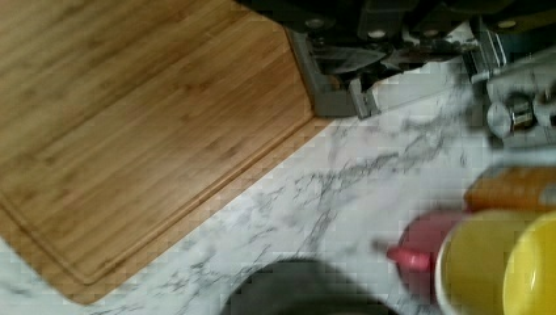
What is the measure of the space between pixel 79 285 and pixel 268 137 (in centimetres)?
21.5

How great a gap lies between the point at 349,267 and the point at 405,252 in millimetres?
76

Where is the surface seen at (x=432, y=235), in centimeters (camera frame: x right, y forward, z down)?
(13.9, 38.1, 7.7)

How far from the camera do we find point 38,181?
0.356 metres

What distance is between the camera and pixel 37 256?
354mm

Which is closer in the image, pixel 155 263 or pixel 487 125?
pixel 155 263

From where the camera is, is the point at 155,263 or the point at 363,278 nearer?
the point at 155,263

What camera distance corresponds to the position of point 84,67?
1.202 feet

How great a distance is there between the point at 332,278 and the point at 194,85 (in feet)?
0.711

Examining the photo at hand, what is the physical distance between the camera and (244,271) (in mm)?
399

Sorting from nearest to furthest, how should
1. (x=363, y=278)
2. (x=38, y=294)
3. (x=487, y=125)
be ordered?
(x=38, y=294) → (x=363, y=278) → (x=487, y=125)

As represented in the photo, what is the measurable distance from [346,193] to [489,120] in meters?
0.162

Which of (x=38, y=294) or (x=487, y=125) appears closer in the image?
(x=38, y=294)

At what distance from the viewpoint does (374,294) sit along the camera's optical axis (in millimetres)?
422

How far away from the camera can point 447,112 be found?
0.451 m

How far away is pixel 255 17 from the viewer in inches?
15.74

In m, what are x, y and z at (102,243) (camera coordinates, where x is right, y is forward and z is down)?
(-0.162, 0.363, 0.080)

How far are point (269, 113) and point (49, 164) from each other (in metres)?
0.202

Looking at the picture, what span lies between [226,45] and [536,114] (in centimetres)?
29.6

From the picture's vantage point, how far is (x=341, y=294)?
11.60 inches

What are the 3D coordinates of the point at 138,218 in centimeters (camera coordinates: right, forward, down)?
(-13.2, 36.8, 5.9)

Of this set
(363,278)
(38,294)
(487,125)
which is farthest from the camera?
(487,125)

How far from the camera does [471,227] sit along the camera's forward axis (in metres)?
0.333
